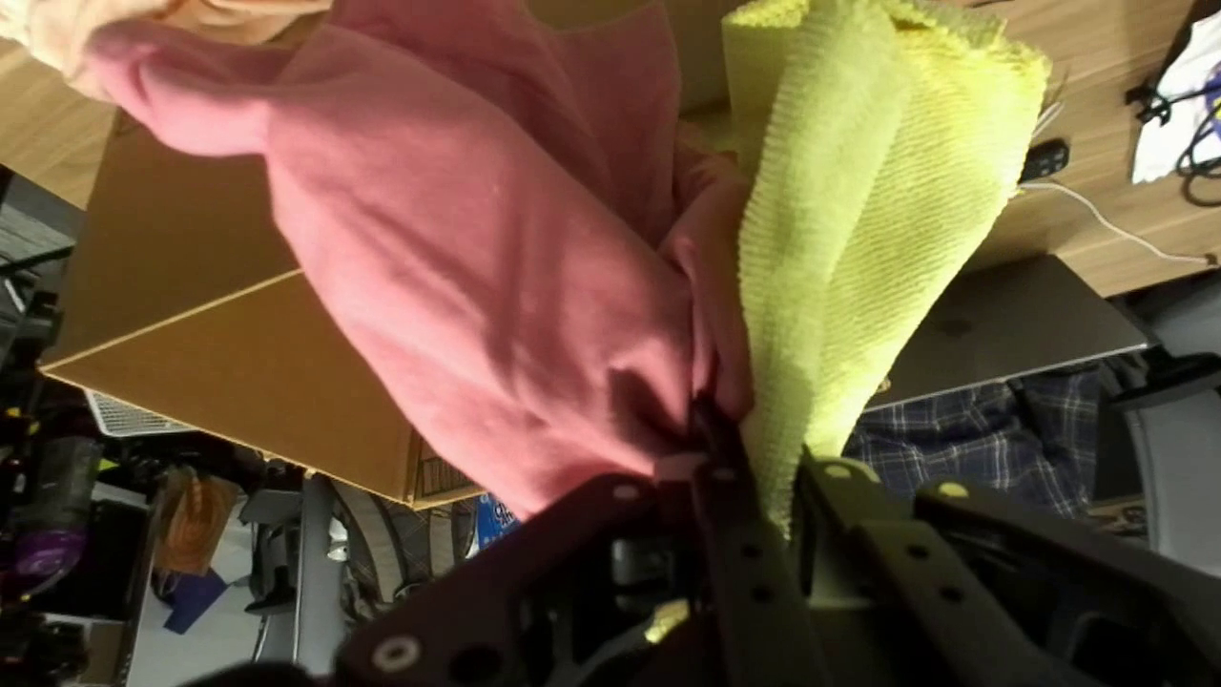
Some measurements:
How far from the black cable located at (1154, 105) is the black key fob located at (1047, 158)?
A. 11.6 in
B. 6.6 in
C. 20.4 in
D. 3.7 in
D. 3.7 in
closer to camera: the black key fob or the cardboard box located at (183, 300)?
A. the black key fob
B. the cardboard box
B. the cardboard box
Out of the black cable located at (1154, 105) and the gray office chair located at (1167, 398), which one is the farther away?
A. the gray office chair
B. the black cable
A. the gray office chair
